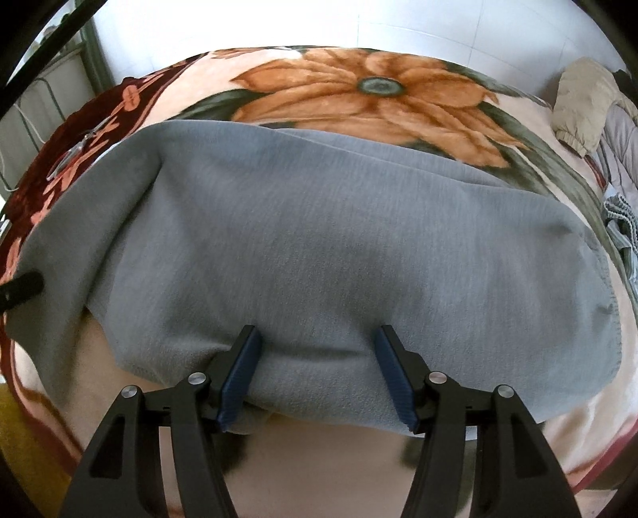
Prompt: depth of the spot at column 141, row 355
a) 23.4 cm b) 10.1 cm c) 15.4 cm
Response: b)

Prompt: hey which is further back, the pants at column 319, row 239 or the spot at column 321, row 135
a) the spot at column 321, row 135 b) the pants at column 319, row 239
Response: a)

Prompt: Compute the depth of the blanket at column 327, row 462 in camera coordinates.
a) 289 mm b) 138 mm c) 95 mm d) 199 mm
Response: c)

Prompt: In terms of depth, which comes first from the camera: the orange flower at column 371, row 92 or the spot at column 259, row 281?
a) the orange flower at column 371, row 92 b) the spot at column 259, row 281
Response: b)

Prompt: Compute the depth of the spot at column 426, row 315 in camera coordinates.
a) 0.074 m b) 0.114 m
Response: b)

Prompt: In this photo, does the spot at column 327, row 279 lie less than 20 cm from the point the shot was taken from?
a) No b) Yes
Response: b)

